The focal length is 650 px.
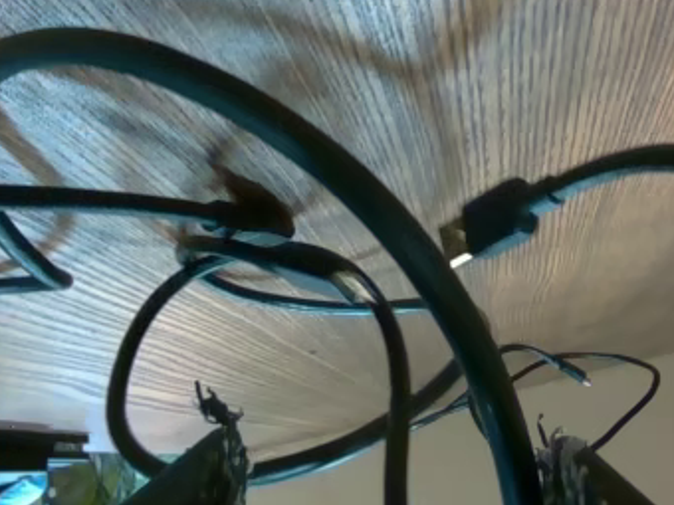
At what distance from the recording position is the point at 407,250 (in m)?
0.093

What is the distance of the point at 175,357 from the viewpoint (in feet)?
1.187

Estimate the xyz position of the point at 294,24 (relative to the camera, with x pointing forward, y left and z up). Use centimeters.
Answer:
(13.3, 0.9, 4.7)

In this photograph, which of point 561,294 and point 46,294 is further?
point 561,294

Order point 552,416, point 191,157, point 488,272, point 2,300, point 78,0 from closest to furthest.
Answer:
point 78,0, point 191,157, point 2,300, point 488,272, point 552,416

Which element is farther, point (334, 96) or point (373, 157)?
point (373, 157)

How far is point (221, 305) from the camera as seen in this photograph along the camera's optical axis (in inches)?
11.49

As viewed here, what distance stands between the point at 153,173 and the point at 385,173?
0.069 m

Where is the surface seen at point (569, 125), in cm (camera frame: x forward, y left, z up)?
(19.1, -7.2, 3.9)

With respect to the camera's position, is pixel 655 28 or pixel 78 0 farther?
pixel 655 28

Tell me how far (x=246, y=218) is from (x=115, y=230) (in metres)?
0.041

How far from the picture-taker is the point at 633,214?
277mm

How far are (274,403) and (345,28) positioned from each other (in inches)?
18.31

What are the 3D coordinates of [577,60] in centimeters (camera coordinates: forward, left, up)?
(15.9, -6.2, 5.0)

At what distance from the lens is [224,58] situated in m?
0.139

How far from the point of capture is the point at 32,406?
414 millimetres

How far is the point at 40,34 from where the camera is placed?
0.392ft

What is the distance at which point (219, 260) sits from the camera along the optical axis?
231mm

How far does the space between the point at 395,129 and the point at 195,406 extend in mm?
390

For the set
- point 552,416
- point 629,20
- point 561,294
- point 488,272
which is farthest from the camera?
point 552,416

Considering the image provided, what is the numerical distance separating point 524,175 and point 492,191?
0.040ft

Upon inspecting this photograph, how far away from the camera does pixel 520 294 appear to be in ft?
1.209

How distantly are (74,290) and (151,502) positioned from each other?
19.3cm
